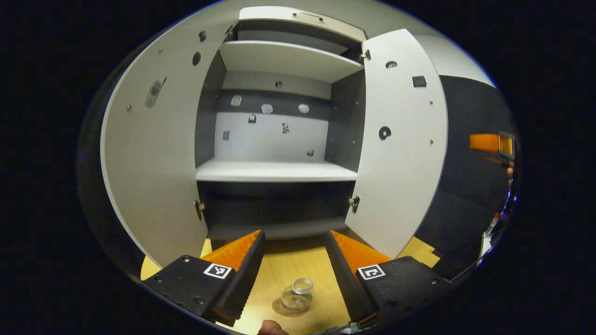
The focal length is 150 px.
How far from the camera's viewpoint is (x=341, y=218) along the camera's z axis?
466 mm

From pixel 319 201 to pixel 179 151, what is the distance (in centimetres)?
52.4

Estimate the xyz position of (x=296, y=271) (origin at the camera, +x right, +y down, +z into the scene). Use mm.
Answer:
(-2, 350, 350)

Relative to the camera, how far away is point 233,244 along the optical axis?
10.5 cm

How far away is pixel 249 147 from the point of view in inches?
22.97

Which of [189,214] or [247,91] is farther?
[247,91]

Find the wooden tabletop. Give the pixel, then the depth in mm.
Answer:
(298,265), 379 mm

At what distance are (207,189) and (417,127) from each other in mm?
599

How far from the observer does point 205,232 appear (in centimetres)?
30.8

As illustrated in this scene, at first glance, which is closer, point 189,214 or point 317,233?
point 189,214

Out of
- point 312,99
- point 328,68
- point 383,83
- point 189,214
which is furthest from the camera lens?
point 312,99

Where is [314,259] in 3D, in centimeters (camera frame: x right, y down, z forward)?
(5.6, 33.6, 40.7)

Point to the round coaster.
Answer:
[283,311]

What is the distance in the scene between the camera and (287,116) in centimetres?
58.3

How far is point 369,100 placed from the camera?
0.364m

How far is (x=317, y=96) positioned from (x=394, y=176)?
1.663ft

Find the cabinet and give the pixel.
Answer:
(279, 139)

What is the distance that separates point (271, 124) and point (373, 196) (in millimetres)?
478

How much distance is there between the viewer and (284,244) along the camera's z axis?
1.552 feet

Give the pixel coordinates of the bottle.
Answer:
(300, 294)

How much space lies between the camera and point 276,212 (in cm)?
48.3
